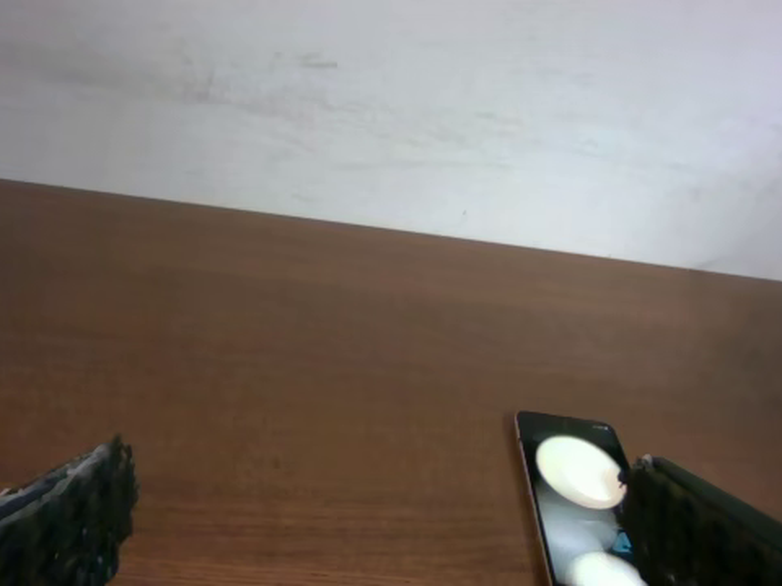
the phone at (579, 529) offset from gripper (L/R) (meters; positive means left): -0.106
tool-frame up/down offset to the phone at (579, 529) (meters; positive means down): 0.175
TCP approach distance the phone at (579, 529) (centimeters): 13.5
